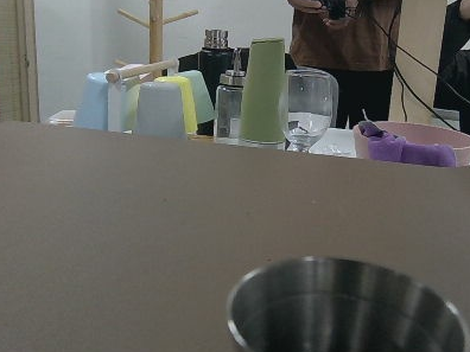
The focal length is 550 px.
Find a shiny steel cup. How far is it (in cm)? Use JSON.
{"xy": [351, 351], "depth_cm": 13.3}
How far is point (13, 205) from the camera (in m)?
0.46
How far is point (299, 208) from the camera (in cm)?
50.4
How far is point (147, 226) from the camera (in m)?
0.44
